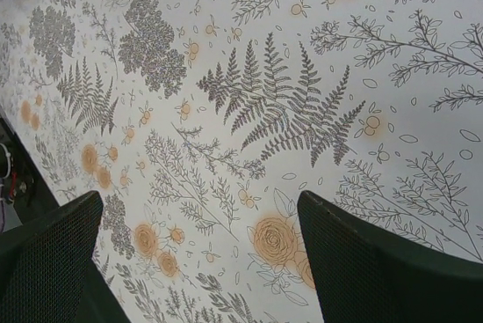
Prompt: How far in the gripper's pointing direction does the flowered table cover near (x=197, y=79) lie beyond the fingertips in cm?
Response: 19.2 cm

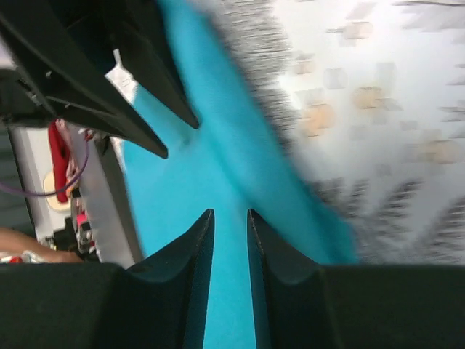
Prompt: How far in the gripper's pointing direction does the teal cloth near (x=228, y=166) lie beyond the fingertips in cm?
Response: 3.8 cm

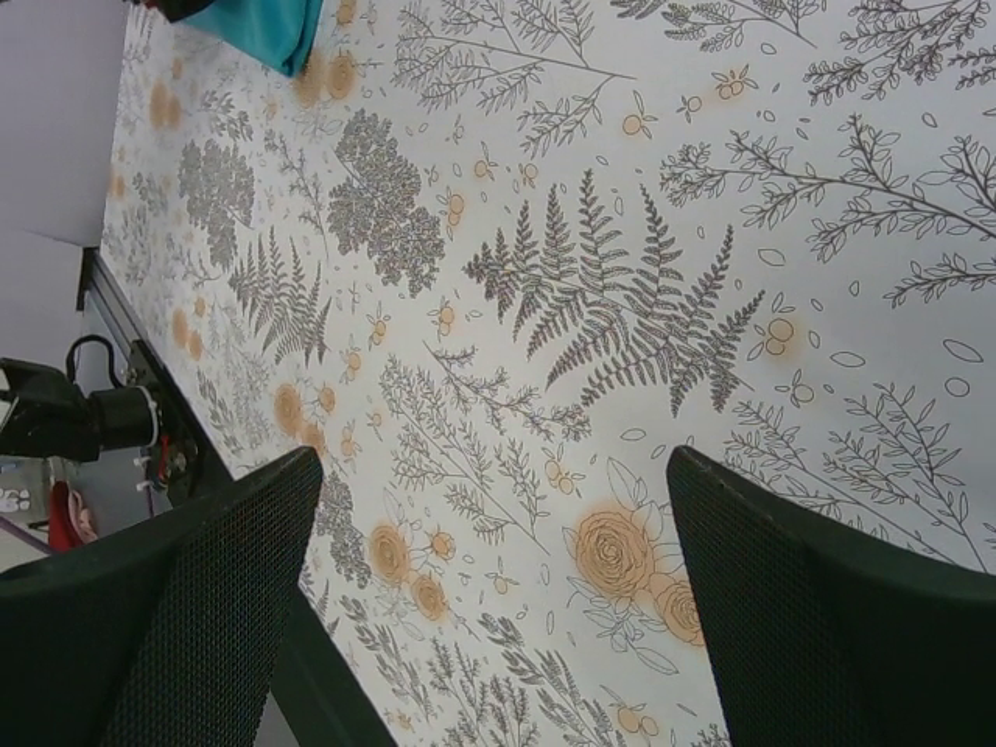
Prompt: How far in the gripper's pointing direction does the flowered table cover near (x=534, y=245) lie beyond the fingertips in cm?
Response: 15.9 cm

